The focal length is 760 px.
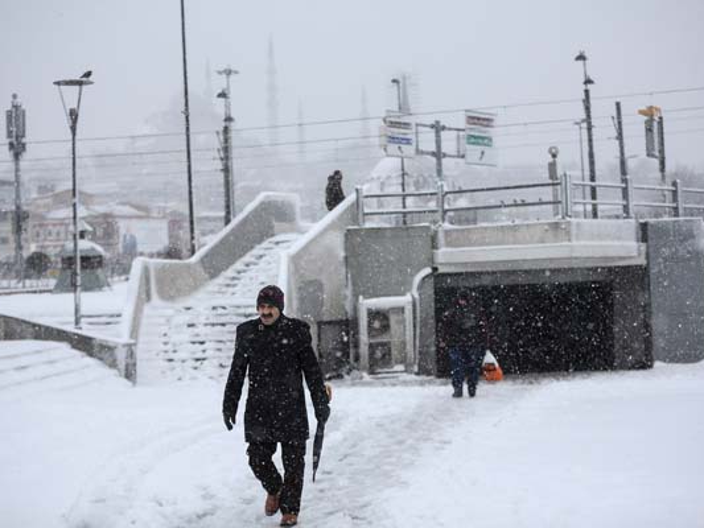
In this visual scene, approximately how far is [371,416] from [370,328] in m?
4.66

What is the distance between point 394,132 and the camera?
26.4 m

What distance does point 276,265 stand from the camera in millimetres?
17208

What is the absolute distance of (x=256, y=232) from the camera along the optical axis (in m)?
19.2

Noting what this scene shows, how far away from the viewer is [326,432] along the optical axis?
8899 mm

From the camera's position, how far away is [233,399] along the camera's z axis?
557 cm

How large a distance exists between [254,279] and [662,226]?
28.0 feet

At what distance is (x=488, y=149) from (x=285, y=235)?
48.6ft

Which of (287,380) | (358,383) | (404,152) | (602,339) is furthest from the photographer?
(404,152)

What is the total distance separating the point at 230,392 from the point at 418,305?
938cm

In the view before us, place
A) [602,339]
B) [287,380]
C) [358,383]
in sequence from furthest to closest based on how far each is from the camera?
1. [602,339]
2. [358,383]
3. [287,380]

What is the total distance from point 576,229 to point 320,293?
508 cm

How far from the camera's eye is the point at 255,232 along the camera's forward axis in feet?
62.8

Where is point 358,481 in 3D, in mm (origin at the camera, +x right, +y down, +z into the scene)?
(59, 1926, 6746)

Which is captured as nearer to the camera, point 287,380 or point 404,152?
point 287,380

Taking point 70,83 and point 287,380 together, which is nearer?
point 287,380

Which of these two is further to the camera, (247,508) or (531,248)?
(531,248)

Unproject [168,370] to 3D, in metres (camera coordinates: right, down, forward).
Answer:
(-3.20, 1.85, 13.27)

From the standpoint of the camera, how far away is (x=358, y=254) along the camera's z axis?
49.4 ft

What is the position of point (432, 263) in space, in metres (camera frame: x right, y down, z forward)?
(1.58, -0.01, 14.92)

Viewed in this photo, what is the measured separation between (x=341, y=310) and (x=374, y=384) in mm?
2434

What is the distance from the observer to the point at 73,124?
16.2m

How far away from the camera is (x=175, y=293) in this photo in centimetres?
1618
